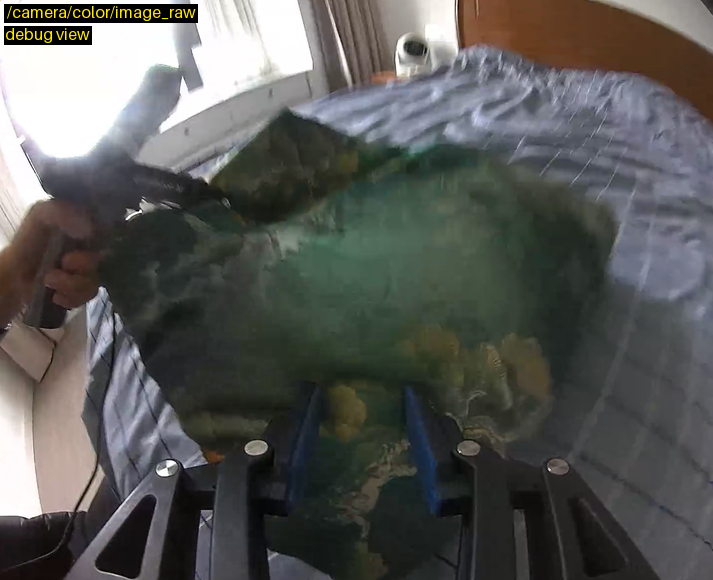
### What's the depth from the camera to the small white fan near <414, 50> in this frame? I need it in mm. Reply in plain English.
Roughly 1548 mm from the viewpoint.

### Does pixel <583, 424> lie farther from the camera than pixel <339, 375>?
yes

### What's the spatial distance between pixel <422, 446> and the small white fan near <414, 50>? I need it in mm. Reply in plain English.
I get 2249 mm.

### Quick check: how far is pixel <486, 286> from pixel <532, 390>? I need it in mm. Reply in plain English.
Roughly 52 mm.

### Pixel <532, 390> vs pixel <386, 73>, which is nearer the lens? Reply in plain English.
It looks like pixel <532, 390> is nearer.

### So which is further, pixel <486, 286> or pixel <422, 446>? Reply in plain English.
Pixel <486, 286> is further.

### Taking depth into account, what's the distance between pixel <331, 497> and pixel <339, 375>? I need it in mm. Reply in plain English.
49 mm or so.

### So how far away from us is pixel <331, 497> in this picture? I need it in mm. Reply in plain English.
95 mm from the camera.

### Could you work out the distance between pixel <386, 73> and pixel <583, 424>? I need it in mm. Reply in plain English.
They're about 2430 mm apart.

